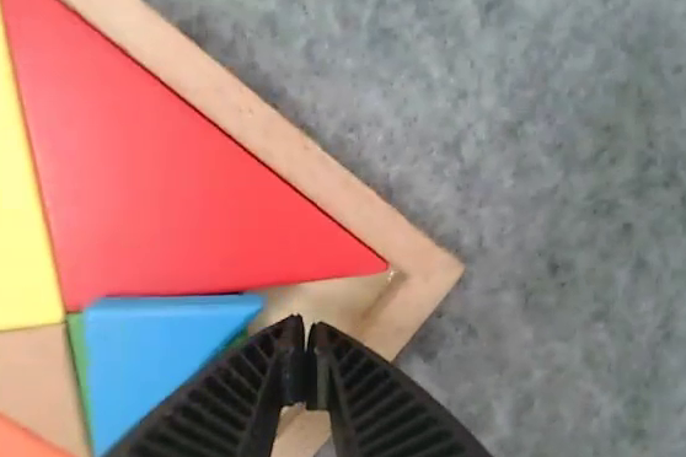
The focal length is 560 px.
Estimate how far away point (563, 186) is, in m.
0.138
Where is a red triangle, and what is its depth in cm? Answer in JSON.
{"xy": [162, 208], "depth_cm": 12.1}
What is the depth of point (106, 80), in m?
0.114
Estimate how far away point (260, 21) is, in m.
0.122
